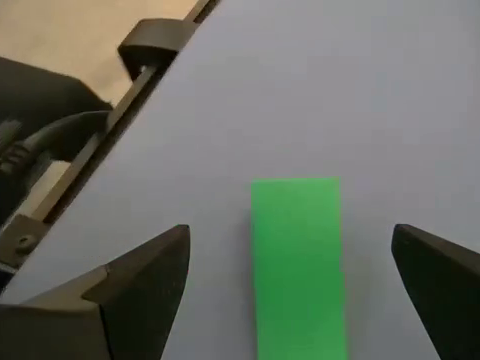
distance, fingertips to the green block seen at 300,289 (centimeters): 1.7
